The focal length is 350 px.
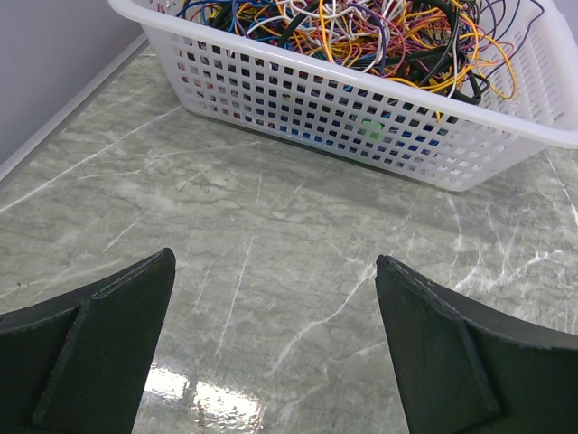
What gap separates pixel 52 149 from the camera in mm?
284

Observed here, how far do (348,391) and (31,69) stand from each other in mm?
364

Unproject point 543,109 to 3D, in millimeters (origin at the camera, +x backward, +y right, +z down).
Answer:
(-273, 200, -86)

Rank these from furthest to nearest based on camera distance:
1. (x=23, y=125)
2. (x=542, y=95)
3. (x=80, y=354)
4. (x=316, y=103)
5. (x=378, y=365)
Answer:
(x=23, y=125) → (x=542, y=95) → (x=316, y=103) → (x=378, y=365) → (x=80, y=354)

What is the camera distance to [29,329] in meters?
0.07

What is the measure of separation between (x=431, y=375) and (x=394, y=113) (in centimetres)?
19.4

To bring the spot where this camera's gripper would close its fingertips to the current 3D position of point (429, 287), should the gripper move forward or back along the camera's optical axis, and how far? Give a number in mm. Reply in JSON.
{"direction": "back", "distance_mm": 45}

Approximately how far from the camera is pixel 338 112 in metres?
0.27

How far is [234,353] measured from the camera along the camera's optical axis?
0.22 m

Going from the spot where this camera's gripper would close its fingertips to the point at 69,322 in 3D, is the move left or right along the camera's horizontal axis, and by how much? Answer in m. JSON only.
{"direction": "left", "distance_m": 0.043}

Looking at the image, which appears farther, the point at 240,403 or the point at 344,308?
the point at 344,308

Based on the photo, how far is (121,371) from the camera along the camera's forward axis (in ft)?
0.34

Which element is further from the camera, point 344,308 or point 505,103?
point 505,103

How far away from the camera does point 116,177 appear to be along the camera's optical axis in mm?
277

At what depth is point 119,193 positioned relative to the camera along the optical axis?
269 mm

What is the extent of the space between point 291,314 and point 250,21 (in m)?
0.23

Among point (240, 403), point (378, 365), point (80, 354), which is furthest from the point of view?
point (378, 365)

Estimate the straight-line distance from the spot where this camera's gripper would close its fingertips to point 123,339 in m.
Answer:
0.07

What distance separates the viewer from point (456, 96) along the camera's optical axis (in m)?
0.29

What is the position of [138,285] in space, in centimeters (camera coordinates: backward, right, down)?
(-11.5, -4.9, 2.1)

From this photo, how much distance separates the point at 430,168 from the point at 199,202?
19.0 cm

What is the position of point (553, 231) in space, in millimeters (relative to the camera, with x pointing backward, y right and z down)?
(-313, 237, 11)

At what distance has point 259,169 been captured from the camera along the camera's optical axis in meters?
0.30

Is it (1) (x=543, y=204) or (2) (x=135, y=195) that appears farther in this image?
(1) (x=543, y=204)

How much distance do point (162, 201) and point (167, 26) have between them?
0.395 ft

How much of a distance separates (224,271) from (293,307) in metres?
0.05

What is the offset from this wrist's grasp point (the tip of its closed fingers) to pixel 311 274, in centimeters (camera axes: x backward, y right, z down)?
(-10.5, 2.3, 2.2)
